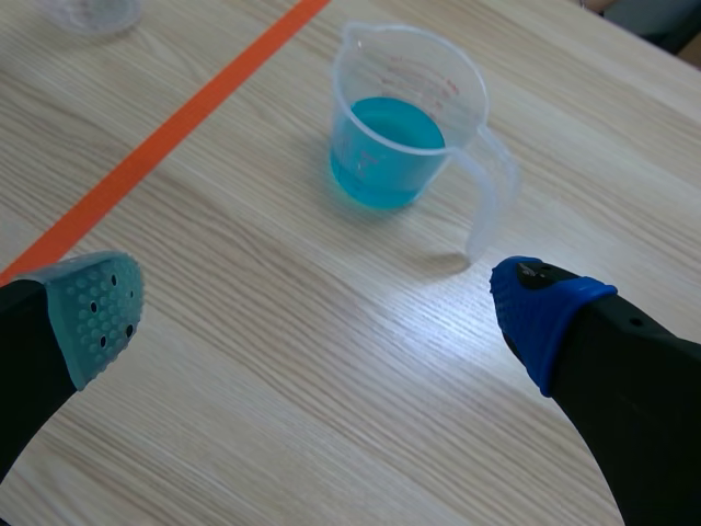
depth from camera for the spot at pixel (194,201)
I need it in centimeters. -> 29 centimeters.
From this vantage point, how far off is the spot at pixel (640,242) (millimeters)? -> 337 millimeters.
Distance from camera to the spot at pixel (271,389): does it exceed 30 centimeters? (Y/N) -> N.
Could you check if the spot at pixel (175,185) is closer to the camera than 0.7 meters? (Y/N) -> Y.
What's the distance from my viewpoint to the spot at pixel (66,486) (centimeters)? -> 22 centimeters.
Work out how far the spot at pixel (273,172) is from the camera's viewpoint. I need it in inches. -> 12 inches.
